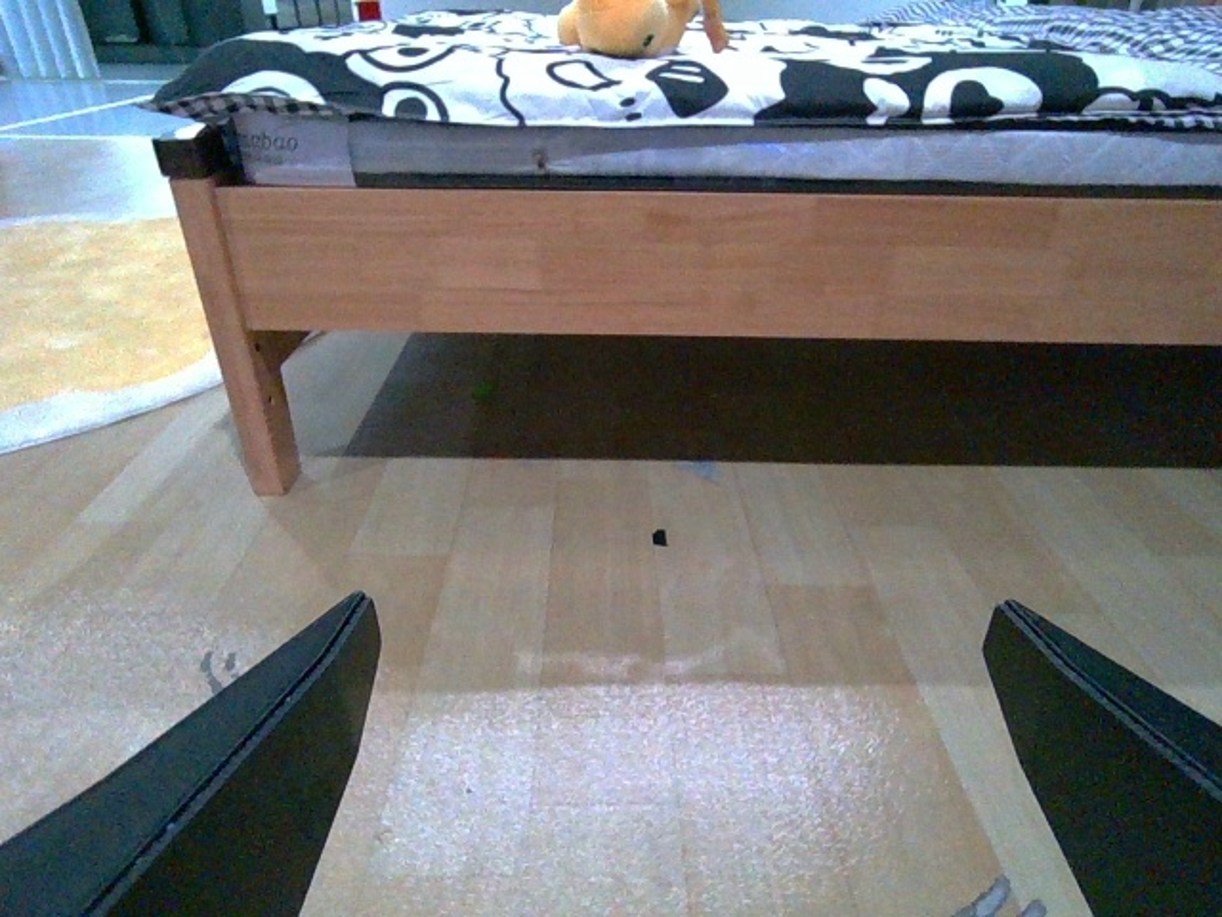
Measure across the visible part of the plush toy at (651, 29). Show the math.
True size: about 19.9 cm
Edges: (560, 29), (724, 29)
Size in the image = 724 - 560 = 164 px
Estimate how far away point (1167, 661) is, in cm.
78.5
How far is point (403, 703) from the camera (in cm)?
71.9
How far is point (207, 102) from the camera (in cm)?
75.6
